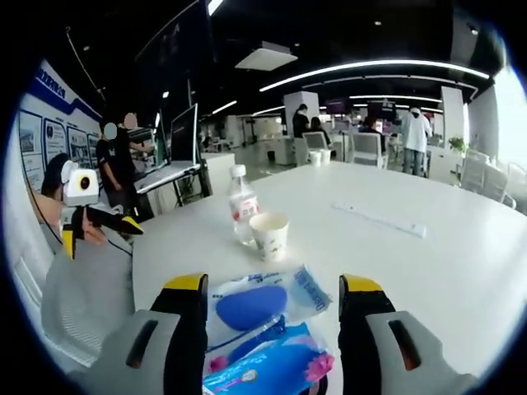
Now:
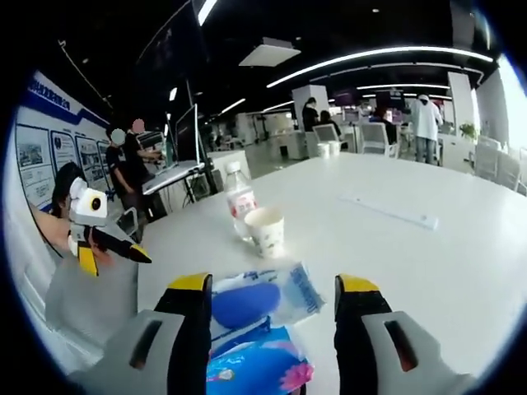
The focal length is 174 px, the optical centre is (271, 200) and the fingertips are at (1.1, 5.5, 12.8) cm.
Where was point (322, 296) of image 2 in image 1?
[330, 295]
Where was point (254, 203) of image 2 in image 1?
[256, 208]
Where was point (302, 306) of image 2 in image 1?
[310, 305]
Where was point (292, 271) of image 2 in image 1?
[296, 274]
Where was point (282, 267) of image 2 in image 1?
[286, 269]
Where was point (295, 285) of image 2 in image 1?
[300, 286]
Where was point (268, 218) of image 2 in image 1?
[273, 223]
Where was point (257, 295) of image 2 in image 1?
[264, 297]
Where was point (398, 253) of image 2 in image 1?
[391, 257]
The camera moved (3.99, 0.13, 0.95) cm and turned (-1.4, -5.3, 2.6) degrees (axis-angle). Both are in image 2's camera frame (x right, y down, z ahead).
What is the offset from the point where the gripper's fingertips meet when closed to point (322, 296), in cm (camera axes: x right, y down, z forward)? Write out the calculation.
In image 1: (330, 295)
Lens distortion: too large to triangulate
Depth: about 19.0 cm
Right of the camera: about 6.5 cm
Down from the camera: about 12.2 cm
Offset = (right, down, depth) - fingertips = (6.5, 12.2, 19.0) - (1.1, 5.5, 12.8) = (5.4, 6.7, 6.2) cm
Is that point where the fingertips would close? no
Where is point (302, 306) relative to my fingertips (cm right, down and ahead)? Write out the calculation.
In image 1: (310, 305)
Lens distortion: too large to triangulate
Depth: about 19.8 cm
Right of the camera: about 4.1 cm
Down from the camera: about 14.1 cm
Offset = (right, down, depth) - fingertips = (4.1, 14.1, 19.8) - (1.1, 5.5, 12.8) = (3.0, 8.6, 7.0) cm
Is that point where the fingertips would close? no
